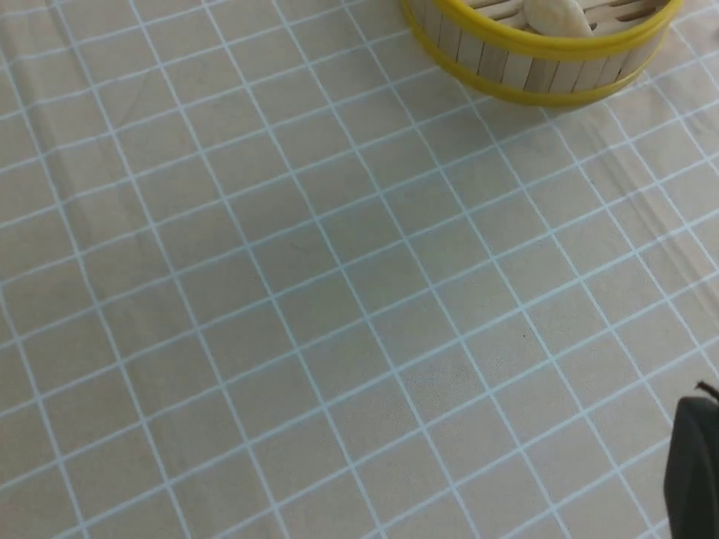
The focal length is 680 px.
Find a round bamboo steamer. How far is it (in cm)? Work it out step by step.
Pixel: (527, 68)
Edges: (428, 53), (655, 53)
Span in the image = 655 - 428 = 227 px
Real span ~ 17.6 cm
Depth = focal length * real span / span in the image = 680 * 17.6 / 227 = 52.7 cm
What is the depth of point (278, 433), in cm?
40.8
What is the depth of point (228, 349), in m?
0.422
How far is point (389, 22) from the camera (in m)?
0.533
